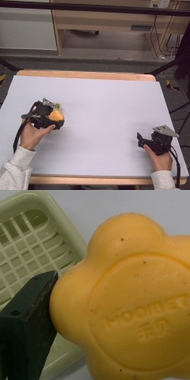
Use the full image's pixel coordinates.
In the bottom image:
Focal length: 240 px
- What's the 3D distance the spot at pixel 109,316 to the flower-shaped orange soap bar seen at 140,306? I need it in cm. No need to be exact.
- Roughly 1cm.
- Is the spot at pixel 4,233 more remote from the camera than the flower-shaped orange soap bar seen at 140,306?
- Yes
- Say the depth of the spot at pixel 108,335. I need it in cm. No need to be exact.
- About 7cm from the camera.
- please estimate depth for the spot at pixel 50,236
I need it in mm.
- 179mm or so.
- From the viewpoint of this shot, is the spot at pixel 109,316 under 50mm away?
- No
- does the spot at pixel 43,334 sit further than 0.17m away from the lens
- No
